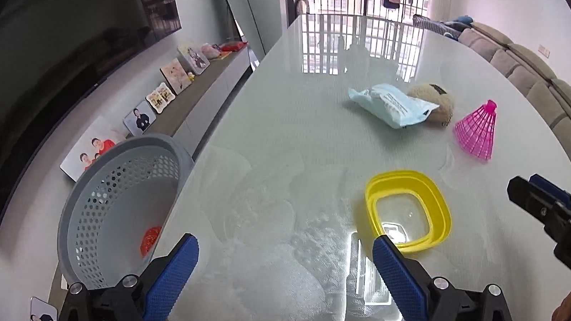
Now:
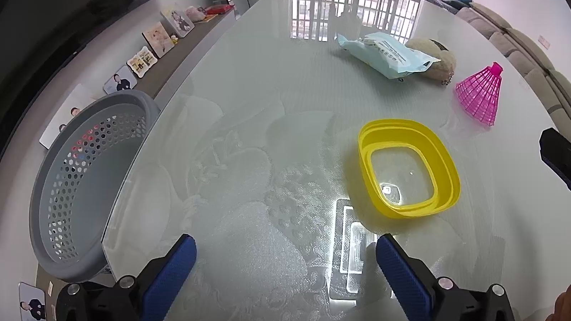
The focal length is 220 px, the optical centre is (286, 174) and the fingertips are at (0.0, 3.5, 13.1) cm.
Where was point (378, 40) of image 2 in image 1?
[383, 94]
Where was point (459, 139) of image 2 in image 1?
[456, 177]
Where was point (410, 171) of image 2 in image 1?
[409, 213]
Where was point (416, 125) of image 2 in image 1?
[415, 173]
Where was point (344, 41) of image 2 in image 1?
[353, 94]
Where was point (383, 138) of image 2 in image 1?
[386, 187]
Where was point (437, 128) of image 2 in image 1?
[436, 171]
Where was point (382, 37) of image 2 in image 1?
[387, 89]
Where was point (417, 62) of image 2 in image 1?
[417, 112]
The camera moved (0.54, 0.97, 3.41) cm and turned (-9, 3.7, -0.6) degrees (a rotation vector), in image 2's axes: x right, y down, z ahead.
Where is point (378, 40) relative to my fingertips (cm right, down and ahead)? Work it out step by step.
In image 1: (383, 94)
Lens distortion: too large to triangulate
Depth by eye ≈ 17.6 cm
Right of the camera ≈ 9.2 cm
Down from the camera ≈ -13.4 cm
Offset = (right, down, depth) - fingertips = (9.2, -13.4, 17.6) - (0.0, 3.5, 13.1) = (9.2, -16.9, 4.5) cm
Is that point where the fingertips would close? no
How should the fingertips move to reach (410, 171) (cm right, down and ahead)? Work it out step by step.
In image 1: (409, 213)
Lens distortion: too large to triangulate
Depth by eye ≈ 13.9 cm
Right of the camera ≈ 8.8 cm
Down from the camera ≈ -0.3 cm
Offset = (right, down, depth) - fingertips = (8.8, -0.3, 13.9) - (0.0, 3.5, 13.1) = (8.8, -3.8, 0.8) cm
Is that point where the fingertips would close? no
